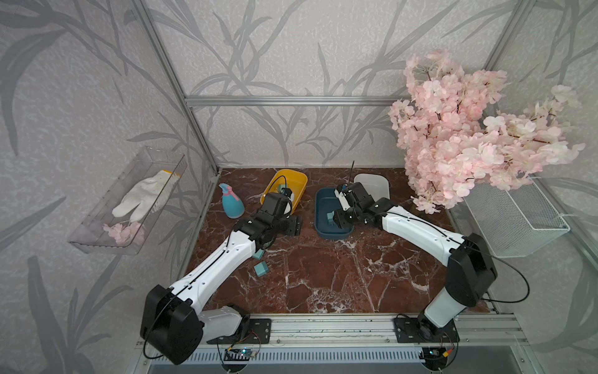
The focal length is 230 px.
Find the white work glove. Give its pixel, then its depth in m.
(149, 194), 0.697 m
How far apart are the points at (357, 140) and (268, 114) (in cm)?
44.6
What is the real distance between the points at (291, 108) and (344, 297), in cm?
79.5
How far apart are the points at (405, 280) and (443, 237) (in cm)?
44.3
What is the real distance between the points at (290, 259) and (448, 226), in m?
0.704
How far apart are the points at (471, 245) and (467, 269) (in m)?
0.071
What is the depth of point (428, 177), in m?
0.624
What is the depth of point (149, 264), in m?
0.791
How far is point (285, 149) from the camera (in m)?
1.191
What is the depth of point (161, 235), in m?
0.853
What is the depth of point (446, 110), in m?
0.656
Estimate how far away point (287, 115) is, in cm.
104.4
